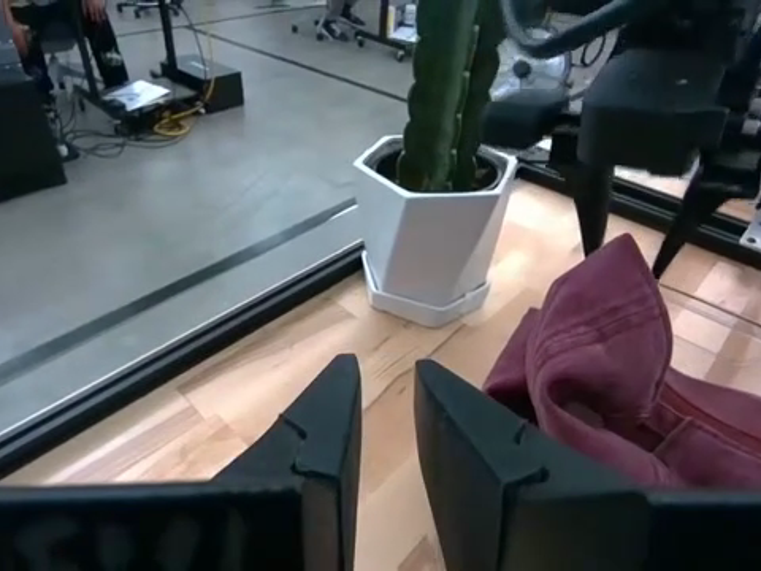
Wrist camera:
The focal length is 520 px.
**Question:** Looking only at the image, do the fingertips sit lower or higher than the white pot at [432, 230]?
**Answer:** lower

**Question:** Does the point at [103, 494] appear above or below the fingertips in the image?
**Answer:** below

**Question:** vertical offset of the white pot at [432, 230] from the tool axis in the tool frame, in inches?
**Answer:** down: 1.8 in

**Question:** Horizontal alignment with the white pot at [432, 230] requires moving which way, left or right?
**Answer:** right

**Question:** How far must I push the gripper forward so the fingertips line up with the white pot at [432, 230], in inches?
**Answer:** 12.8 in

